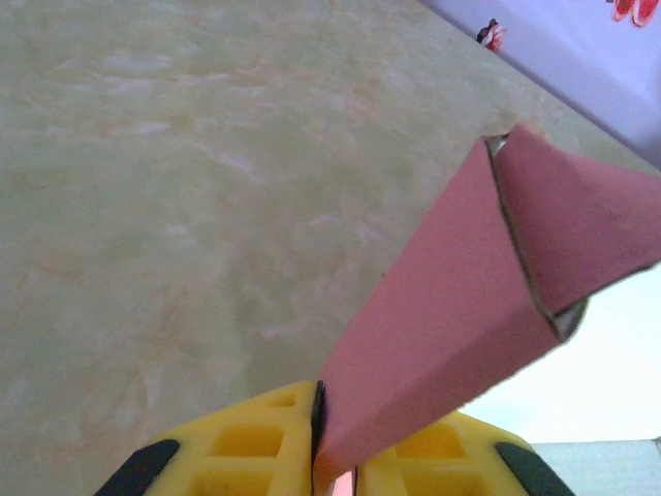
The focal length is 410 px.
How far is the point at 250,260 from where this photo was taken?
0.609 feet

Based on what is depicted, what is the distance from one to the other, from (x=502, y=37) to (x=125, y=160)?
55.1 cm

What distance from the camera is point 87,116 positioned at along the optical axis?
0.204 metres

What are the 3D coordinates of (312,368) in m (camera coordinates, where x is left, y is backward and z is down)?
(0.007, -0.165, 0.049)

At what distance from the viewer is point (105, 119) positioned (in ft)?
0.678

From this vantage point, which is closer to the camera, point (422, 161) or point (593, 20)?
point (422, 161)

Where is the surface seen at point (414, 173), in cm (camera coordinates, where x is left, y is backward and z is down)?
(-5.6, -27.2, -5.0)

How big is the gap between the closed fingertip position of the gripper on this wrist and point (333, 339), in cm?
8.2

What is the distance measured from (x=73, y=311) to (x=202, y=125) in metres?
0.125

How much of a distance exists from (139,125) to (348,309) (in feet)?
0.476

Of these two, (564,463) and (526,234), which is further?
(564,463)

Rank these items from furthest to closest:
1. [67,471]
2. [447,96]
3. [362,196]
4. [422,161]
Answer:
1. [447,96]
2. [422,161]
3. [362,196]
4. [67,471]

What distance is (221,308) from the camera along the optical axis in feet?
0.548

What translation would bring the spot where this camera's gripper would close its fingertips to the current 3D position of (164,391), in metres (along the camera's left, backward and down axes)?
(0.059, -0.046, 0.020)

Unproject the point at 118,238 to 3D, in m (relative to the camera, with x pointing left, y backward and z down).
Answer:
(0.089, -0.170, -0.004)

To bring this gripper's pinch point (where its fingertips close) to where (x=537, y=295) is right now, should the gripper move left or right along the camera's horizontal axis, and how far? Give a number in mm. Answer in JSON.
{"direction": "right", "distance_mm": 21}

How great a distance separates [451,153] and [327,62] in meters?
0.122

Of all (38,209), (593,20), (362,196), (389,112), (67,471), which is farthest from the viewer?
(593,20)

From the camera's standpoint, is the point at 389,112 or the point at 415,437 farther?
the point at 389,112

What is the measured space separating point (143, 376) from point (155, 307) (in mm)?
27

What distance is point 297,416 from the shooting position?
0.071m

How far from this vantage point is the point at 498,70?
44.6 centimetres

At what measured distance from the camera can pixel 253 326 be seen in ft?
0.549

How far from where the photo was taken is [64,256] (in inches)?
6.19

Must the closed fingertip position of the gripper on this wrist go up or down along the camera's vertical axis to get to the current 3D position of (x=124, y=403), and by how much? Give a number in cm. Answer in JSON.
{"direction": "down", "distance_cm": 2.2}

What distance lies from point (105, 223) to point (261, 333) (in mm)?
82

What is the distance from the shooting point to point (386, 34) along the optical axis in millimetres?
398
